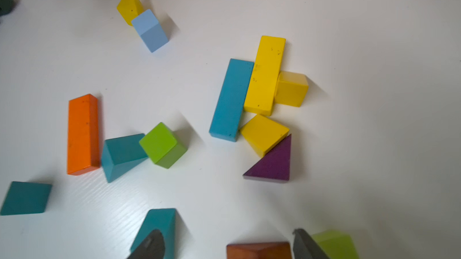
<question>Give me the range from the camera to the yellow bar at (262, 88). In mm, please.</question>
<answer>214 mm.</answer>
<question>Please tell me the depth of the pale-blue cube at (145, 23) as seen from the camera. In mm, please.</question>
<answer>247 mm.</answer>
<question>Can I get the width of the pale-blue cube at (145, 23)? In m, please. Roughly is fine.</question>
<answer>0.03 m.</answer>
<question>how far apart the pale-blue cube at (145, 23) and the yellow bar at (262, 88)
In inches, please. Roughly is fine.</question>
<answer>7 in.</answer>
